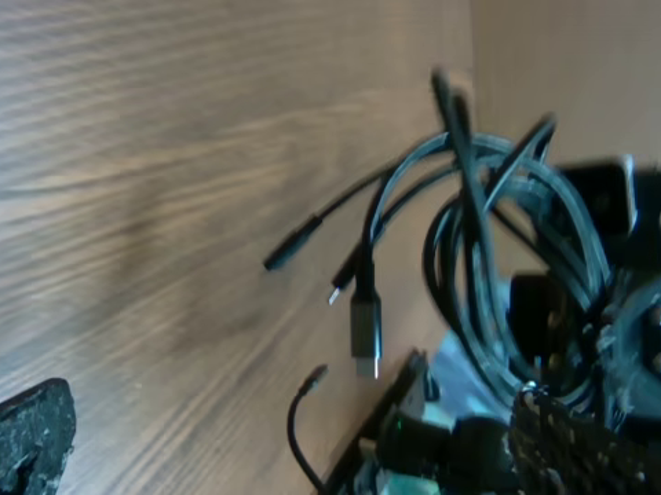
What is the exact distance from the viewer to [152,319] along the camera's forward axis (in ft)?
0.890

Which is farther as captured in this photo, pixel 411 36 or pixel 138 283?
pixel 411 36

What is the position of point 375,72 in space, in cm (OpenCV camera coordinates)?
(5.0, -19.9, 51.0)

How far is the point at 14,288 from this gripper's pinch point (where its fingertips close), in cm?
17.9

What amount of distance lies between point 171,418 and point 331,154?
0.277m

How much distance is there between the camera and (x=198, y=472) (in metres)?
0.312

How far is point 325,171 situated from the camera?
0.433 m

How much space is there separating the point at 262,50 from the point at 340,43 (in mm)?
127

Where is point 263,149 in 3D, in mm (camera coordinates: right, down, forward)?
(-53, -78, 353)

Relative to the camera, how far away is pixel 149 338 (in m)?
0.270

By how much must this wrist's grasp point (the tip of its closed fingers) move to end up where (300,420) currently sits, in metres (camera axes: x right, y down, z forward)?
(-0.020, 0.129, 0.326)

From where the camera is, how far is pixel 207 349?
31.2 centimetres

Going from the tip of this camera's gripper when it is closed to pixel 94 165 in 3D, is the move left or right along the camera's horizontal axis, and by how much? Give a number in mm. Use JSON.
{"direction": "left", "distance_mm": 120}

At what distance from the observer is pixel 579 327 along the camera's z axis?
0.630 ft

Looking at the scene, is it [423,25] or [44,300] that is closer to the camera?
[44,300]

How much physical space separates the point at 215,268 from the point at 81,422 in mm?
126

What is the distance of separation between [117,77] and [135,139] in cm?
3.5

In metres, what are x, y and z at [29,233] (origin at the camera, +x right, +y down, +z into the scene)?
(-0.147, -0.007, 0.207)

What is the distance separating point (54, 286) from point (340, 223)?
0.293 meters

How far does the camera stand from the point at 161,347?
0.279 meters

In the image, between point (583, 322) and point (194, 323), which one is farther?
point (194, 323)

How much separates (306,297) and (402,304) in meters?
0.235

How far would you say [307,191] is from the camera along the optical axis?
0.409m

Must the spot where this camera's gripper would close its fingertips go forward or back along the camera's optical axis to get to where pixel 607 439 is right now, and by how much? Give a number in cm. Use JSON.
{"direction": "back", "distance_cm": 2.2}

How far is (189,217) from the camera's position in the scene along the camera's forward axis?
29.2 centimetres

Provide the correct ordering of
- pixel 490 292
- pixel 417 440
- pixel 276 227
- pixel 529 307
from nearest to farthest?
pixel 490 292 < pixel 529 307 < pixel 276 227 < pixel 417 440

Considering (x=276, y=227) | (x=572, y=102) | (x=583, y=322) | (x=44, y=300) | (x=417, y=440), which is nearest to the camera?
(x=583, y=322)
